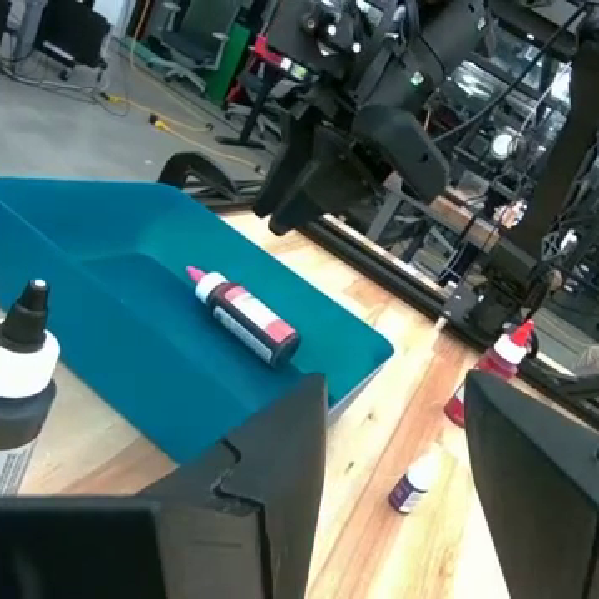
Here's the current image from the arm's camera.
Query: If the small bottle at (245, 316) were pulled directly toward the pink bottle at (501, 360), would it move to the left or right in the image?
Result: Right
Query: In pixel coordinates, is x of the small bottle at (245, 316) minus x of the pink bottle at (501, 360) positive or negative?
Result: Negative
